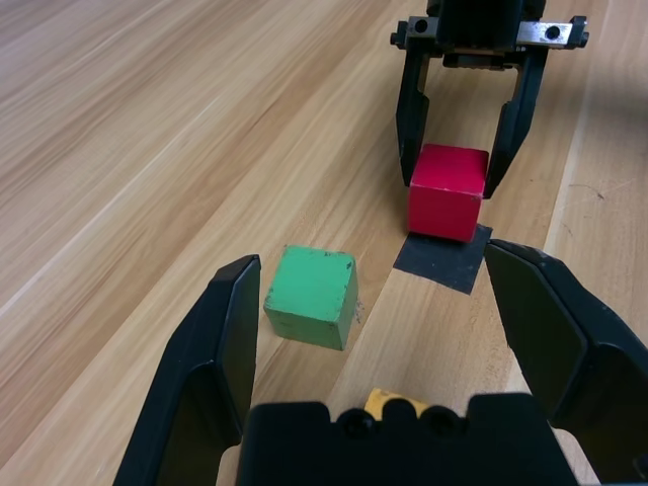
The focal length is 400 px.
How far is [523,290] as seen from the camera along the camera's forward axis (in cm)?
9.9

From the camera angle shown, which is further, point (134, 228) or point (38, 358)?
point (134, 228)

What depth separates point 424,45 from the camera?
221 millimetres

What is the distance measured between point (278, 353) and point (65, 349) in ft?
0.440

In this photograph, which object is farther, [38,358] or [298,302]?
[38,358]

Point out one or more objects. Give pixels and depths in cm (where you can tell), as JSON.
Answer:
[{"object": "red block", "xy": [447, 192], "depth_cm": 22.7}, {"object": "wooden table", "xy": [152, 131], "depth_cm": 36.2}, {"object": "green block", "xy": [310, 293], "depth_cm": 20.6}, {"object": "yellow block", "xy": [375, 404]}]

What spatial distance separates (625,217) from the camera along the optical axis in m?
0.259

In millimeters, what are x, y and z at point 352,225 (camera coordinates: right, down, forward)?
(20, -14, 279)

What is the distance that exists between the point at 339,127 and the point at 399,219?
0.110m

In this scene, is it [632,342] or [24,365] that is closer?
[632,342]

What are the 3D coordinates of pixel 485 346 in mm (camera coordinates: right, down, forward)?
(90, 56, 221)

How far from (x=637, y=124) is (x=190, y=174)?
1.147 feet

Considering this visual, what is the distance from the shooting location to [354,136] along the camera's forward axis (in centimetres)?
33.1

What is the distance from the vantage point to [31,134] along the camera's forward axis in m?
0.377

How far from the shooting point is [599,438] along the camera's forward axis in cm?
7.7

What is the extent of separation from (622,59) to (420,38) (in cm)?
25.1

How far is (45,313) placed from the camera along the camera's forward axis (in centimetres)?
26.1

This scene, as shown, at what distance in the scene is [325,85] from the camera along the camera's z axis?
375 mm
